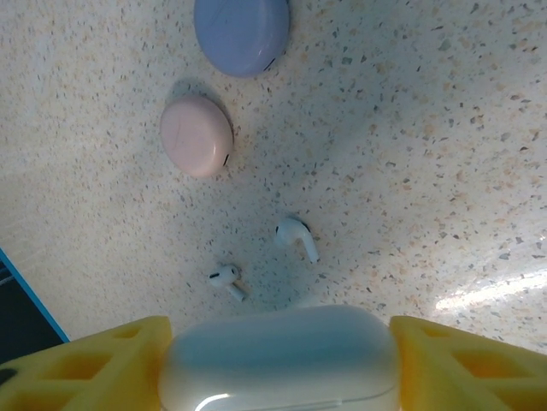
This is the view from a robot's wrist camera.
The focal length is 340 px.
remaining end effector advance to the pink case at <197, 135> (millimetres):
122
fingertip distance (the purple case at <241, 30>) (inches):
5.1
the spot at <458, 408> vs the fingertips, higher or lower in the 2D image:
lower
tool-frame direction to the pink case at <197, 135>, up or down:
up
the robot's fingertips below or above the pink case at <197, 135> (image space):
below
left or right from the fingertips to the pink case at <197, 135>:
left
